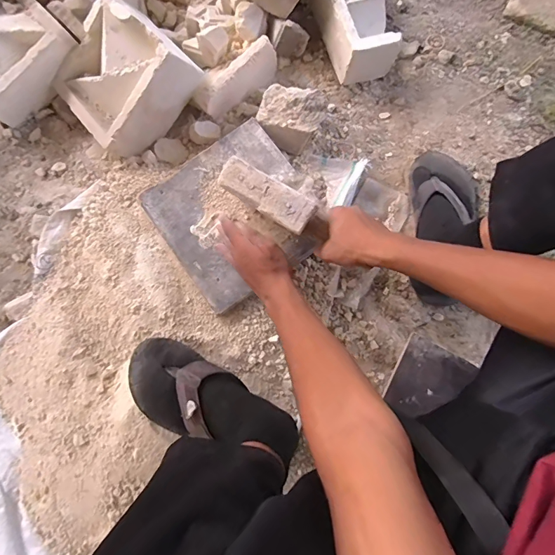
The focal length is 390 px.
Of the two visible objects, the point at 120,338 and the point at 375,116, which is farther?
the point at 375,116

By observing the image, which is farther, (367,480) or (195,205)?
(195,205)

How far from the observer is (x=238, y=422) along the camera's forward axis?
57.1 cm

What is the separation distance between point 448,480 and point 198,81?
0.658 metres

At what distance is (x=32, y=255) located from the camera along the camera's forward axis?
67.3cm

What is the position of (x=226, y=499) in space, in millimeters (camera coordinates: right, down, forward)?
(-38, 166, 308)

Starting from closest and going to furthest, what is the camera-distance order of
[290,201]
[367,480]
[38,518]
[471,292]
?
[367,480] → [471,292] → [290,201] → [38,518]

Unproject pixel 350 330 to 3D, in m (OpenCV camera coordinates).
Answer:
(0.126, 0.089, 0.693)

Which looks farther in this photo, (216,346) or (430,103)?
(430,103)

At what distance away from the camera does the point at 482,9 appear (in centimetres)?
75.9

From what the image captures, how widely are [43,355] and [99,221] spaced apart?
0.759 ft

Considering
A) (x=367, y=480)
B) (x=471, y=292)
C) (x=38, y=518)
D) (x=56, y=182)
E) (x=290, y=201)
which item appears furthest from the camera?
(x=56, y=182)

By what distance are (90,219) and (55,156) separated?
0.174 meters

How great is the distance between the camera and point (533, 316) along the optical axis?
36.8 centimetres

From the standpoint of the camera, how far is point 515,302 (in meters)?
0.377

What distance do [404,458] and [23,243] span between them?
699mm

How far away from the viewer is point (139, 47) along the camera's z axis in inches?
25.09

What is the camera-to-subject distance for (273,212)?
0.532m

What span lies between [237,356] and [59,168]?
0.483 metres

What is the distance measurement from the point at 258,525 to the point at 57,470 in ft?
1.626

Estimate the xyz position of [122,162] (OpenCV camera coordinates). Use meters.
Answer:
(-0.286, -0.213, 0.707)

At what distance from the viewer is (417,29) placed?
2.508 ft

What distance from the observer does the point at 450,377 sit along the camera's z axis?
554 mm
